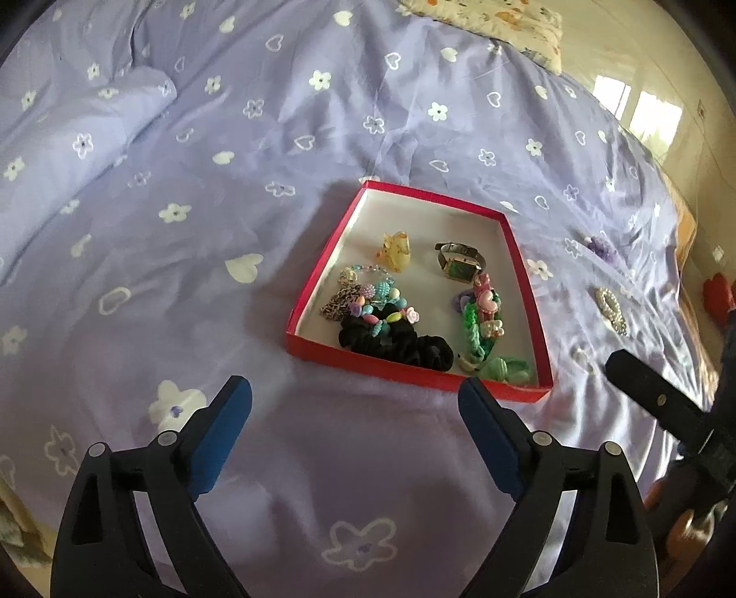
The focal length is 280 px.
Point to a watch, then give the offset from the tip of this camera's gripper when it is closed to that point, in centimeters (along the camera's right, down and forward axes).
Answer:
[460, 261], offset (11.0, -7.7, 14.9)

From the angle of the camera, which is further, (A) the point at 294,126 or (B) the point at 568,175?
(B) the point at 568,175

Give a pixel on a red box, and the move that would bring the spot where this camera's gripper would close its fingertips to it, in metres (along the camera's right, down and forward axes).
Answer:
(529, 293), offset (0.179, -0.044, 0.122)

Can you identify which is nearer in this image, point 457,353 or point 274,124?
point 457,353

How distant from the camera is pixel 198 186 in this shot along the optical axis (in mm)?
329

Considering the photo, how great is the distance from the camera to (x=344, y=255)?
11.79 inches

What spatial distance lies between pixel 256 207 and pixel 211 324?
17.4 centimetres

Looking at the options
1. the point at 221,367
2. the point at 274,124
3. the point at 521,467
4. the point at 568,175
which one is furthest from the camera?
the point at 568,175

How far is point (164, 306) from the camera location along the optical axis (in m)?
0.206

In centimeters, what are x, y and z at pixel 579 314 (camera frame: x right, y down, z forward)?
(29.9, 1.6, 29.0)

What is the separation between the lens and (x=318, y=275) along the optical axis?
25.1 centimetres

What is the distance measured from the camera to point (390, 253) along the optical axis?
290mm

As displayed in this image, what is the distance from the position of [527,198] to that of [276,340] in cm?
54.2

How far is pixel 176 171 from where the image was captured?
1.134 ft

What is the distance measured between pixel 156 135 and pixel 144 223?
1.026 feet

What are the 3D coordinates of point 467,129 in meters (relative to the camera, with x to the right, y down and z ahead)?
(0.236, -0.363, 0.481)

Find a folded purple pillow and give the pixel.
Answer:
[68,138]

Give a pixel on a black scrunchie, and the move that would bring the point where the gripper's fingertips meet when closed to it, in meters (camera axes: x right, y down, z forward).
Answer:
(399, 344), offset (0.032, -0.005, 0.070)

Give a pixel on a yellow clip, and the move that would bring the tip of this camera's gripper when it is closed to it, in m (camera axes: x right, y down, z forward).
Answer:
(395, 250), offset (0.041, -0.088, 0.155)

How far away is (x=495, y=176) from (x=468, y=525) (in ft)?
1.885

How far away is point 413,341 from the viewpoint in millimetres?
210

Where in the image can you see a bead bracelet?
(372, 299)

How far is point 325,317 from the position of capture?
0.780 feet
